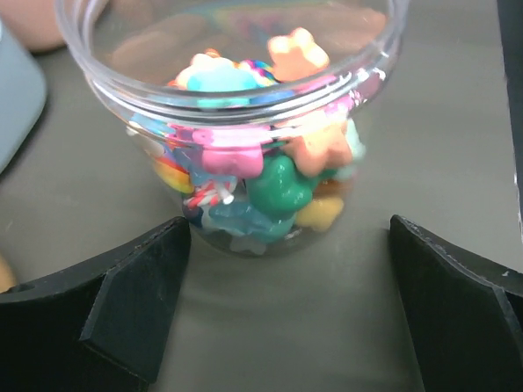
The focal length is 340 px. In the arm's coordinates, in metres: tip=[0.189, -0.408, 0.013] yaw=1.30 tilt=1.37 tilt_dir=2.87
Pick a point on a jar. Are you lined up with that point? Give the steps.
Jar: pixel (239, 75)
Going straight down, the gripper lands at: (287, 225)
Gap right in the image: about -0.013 m
Gap up in the image: about 0.025 m
Image right, in the arm's axes = (cos(yaw), sin(yaw)) = (cos(1.30), sin(1.30)) = (0.267, 0.964)
Image up, in the arm's axes = (-sin(yaw), cos(yaw)) = (-0.964, 0.267)
Move = gap right * image right + gap up * image up = -0.013 * (0.267, 0.964) + 0.025 * (-0.964, 0.267) = (-0.028, -0.006) m
Goal = tip + move = (0.189, -0.408) + (-0.028, -0.006) = (0.161, -0.414) m
Length of the move = sqrt((-0.028)^2 + (-0.006)^2) = 0.029 m
Lined up (within 0.02 m)? 0.029 >= 0.02, so no
